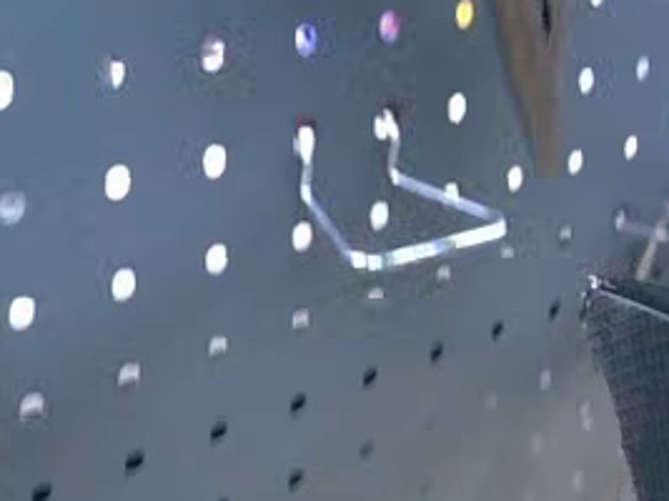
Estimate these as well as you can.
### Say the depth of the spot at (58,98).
194 mm.

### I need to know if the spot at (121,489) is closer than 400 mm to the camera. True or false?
True.

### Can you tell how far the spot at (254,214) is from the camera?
231 mm.

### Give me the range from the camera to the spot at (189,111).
213 mm.

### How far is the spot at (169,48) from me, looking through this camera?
206 mm.

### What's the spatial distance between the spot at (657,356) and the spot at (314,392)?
168 mm.

